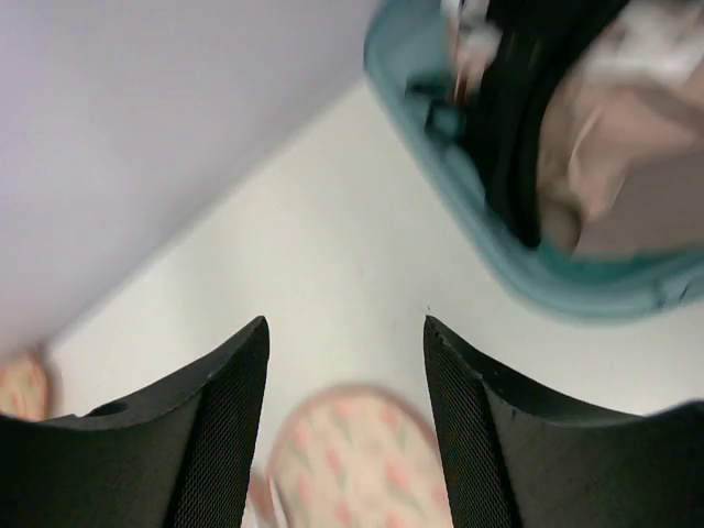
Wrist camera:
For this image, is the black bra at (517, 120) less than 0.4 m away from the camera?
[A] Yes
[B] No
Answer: A
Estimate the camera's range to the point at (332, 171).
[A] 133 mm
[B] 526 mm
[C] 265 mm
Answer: B
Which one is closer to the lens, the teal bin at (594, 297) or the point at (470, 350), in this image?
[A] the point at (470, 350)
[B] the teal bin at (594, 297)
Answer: A
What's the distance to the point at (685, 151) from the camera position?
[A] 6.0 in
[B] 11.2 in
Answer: B
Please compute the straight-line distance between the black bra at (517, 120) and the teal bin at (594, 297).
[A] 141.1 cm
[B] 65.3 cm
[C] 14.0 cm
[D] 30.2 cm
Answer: C
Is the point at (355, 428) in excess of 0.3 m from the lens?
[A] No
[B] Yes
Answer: B
